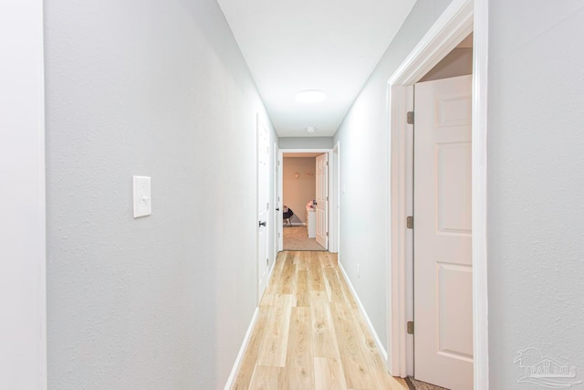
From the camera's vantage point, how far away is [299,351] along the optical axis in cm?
210

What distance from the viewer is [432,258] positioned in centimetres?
173

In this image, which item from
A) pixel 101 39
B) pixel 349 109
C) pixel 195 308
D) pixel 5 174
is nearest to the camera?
pixel 5 174

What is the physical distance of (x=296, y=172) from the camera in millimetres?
8930

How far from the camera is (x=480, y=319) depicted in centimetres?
93

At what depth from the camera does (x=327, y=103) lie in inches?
127

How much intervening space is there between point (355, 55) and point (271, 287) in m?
2.76

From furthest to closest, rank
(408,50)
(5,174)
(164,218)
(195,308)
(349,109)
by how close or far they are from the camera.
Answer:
(349,109) > (408,50) > (195,308) > (164,218) > (5,174)

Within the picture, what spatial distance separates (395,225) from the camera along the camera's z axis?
181 centimetres

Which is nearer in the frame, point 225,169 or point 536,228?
point 536,228

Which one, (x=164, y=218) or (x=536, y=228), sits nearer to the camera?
(x=536, y=228)

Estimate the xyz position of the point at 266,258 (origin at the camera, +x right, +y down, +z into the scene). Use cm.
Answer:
(-33, 83, 349)

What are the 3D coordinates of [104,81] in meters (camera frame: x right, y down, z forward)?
(-0.45, -0.27, 0.63)

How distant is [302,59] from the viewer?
2119mm

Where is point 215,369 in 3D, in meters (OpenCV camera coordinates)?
(-0.42, 0.95, 1.45)

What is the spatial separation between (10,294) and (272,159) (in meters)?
3.83

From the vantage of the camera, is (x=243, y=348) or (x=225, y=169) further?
(x=243, y=348)

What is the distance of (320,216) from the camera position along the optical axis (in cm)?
592

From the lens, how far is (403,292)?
1806 mm

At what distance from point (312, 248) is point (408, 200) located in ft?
12.6

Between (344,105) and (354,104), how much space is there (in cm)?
19

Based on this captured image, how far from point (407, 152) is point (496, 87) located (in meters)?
0.95

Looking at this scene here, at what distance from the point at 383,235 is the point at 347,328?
1.04 metres
